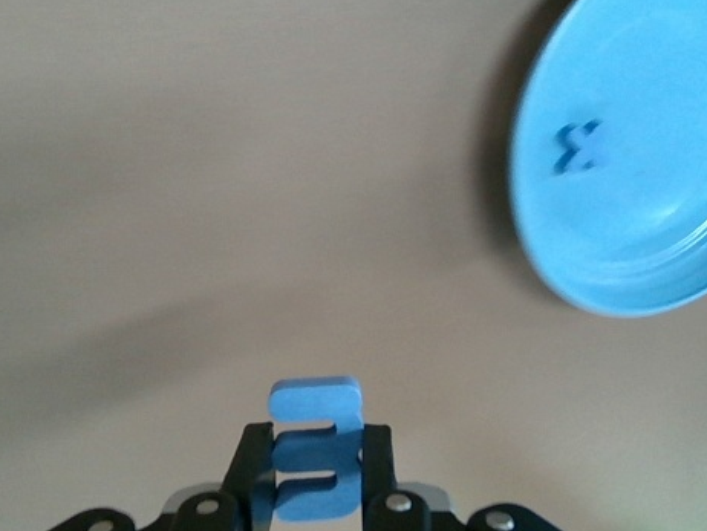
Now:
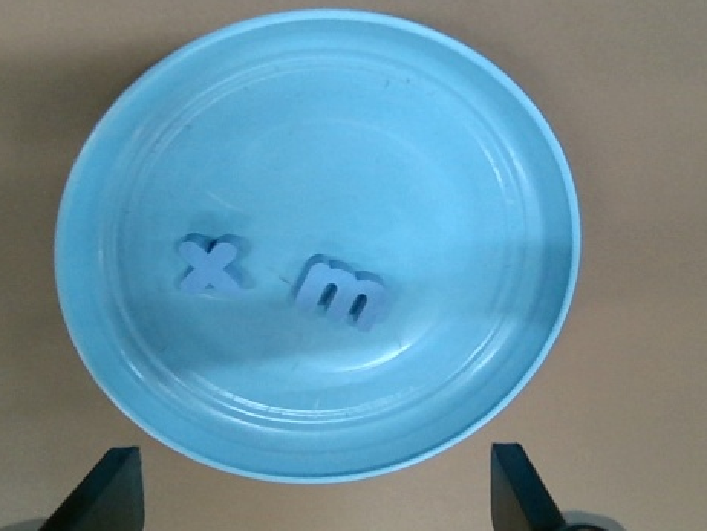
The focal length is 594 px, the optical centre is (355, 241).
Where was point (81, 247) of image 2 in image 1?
[520, 142]
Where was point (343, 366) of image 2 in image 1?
[657, 218]
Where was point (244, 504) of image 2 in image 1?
[578, 358]
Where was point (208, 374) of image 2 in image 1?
[573, 242]
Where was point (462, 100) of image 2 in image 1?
out of view
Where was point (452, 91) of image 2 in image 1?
out of view
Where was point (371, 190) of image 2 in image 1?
[684, 67]
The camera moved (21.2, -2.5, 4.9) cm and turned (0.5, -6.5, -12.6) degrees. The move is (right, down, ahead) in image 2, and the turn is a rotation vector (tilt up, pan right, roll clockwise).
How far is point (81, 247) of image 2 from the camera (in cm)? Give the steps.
Match in image 1: (520, 142)
Lens distortion: small
With the camera's turn undone = (520, 142) rotated by (-0.5, 6.5, 12.6) degrees = (613, 191)
Disparity in x = 613 - 81 = 532 px
Pixels from centre = 613 - 355 = 258 px
Depth = (focal length * move right - pixels from centre * move ahead) / disparity = (594 * 21.2 - 258 * 4.9) / 532 = (12592.8 - 1264.2) / 532 = 11328.6 / 532 = 21.3 cm
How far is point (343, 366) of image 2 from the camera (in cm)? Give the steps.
Match in image 1: (657, 218)
Lens distortion: small
With the camera's turn undone = (657, 218) rotated by (-0.5, 6.5, 12.6) degrees = (744, 300)
Disparity in x = 744 - 343 = 401 px
Pixels from centre = 744 - 355 = 389 px
Depth = (focal length * move right - pixels from centre * move ahead) / disparity = (594 * 21.2 - 389 * 4.9) / 401 = (12592.8 - 1906.1) / 401 = 10686.7 / 401 = 26.7 cm
